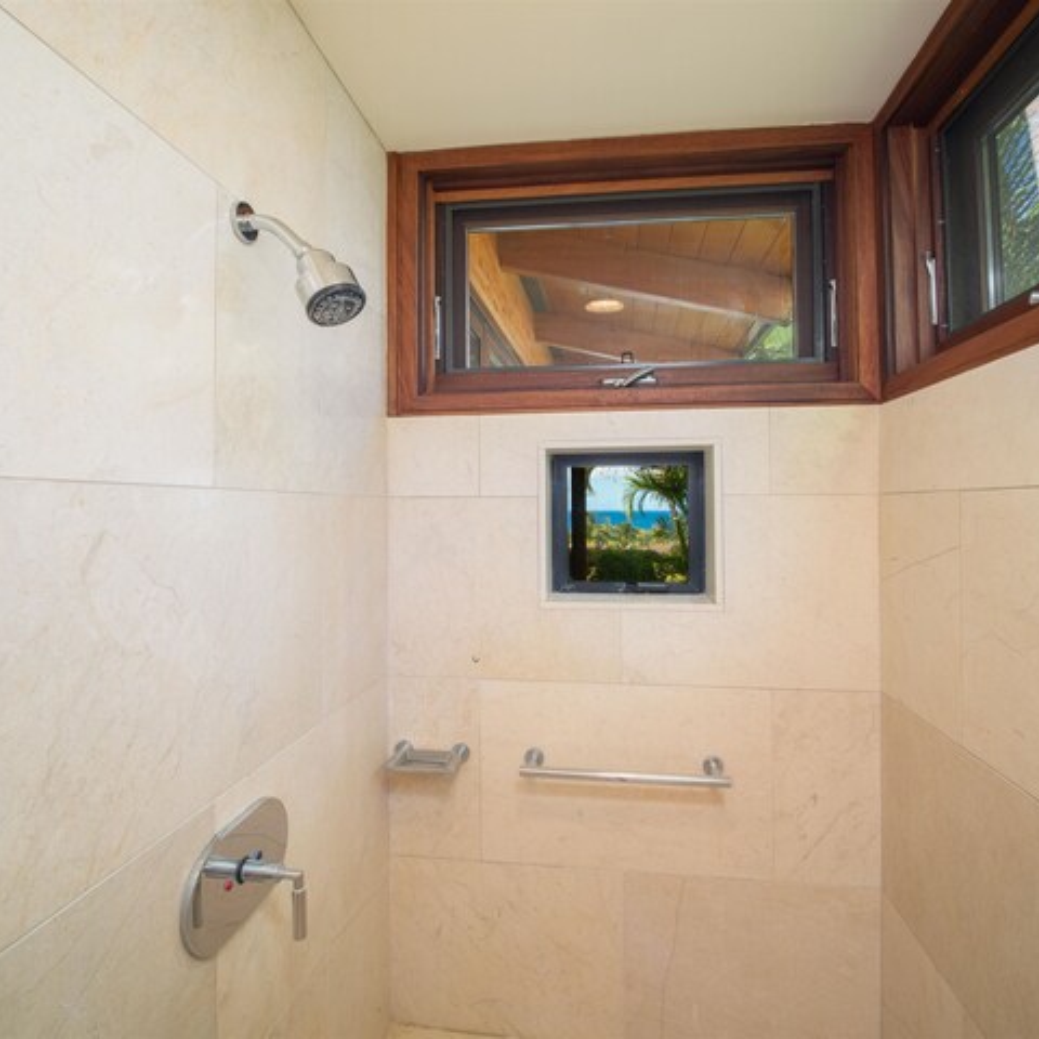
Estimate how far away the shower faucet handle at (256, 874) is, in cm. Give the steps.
Endpoints: (203, 862), (307, 932)
Physical size ≈ 17.3 cm
Size in the image = √((307 - 203)² + (932 - 862)²) = 125 px
Focal length ≈ 570 px
Distance from the camera = focal length × physical size / size in the image = 570 × 17.3 / 125 = 78.9 cm
